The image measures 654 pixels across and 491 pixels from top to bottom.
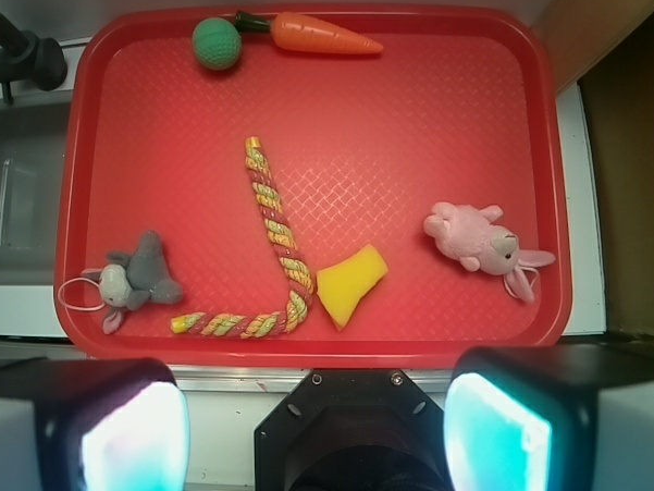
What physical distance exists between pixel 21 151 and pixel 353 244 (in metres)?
0.328

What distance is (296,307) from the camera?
0.916 feet

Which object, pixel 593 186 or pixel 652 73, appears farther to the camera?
pixel 593 186

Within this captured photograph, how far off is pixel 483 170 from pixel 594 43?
12.7cm

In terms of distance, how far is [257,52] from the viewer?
31.9cm

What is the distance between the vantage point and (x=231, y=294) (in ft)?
0.952

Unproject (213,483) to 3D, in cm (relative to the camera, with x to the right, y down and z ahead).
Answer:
(-9.1, 19.5, 27.5)

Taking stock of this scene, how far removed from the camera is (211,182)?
302 millimetres

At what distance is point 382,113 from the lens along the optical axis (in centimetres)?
31.5

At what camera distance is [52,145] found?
31.2 cm

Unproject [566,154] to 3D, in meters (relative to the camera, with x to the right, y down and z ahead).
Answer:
(0.217, -0.083, 0.323)

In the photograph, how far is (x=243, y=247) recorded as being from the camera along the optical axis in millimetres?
295

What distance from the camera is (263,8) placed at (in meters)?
0.314

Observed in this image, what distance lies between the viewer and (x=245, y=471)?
277 millimetres

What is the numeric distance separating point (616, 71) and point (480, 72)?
0.113m

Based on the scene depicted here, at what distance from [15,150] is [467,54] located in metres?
0.435

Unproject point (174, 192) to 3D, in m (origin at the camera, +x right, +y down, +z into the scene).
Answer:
(-0.130, -0.046, 0.300)

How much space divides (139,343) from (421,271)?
237mm

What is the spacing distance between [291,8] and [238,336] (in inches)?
11.41
